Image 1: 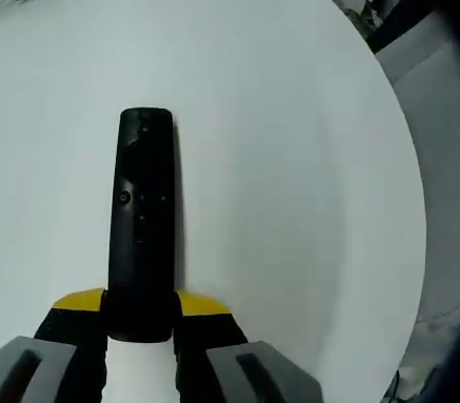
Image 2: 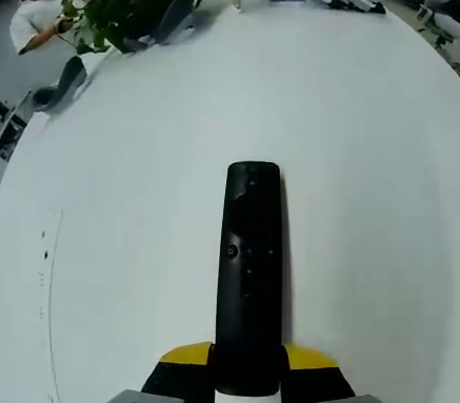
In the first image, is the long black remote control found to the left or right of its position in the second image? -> left
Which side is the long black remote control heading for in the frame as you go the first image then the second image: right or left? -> right
